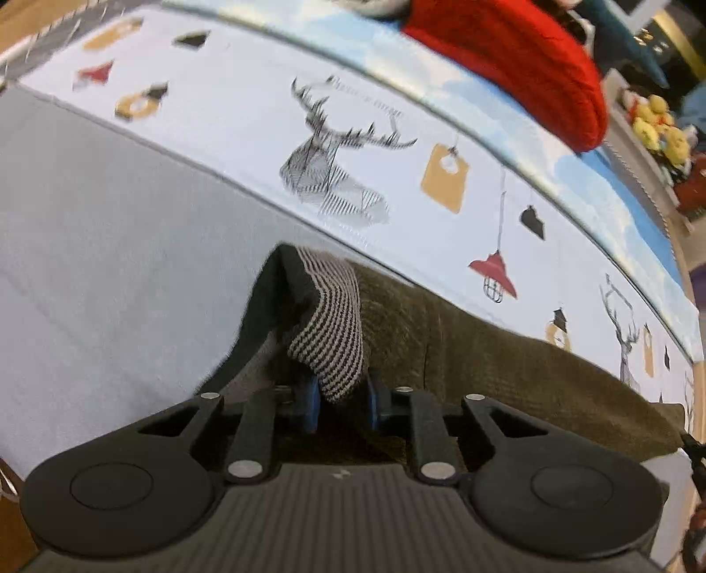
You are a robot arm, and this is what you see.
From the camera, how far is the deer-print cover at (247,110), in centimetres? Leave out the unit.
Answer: 33.3
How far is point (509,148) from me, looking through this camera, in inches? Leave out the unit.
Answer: 19.9
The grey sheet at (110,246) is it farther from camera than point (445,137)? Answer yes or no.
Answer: no
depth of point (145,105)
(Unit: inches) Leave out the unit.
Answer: 11.3
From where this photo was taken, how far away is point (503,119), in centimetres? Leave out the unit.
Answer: 55.3
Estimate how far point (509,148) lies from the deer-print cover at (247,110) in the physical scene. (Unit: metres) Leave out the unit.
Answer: 0.456
